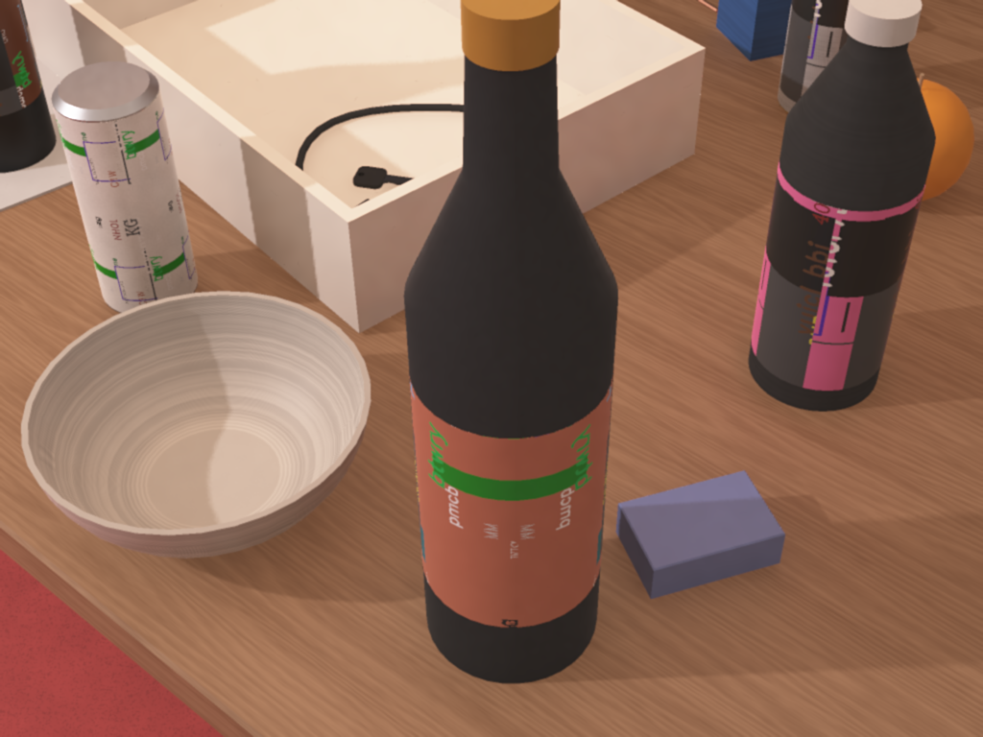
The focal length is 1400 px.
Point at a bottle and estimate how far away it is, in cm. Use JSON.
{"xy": [511, 370], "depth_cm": 46.9}
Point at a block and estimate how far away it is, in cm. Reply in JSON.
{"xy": [699, 534], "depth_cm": 62.5}
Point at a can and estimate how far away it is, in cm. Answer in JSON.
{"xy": [126, 182], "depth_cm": 70.5}
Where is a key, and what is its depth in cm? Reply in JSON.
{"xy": [376, 178], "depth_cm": 85.1}
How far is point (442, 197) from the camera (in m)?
0.742
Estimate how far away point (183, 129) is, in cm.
81.9
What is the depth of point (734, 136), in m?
0.894
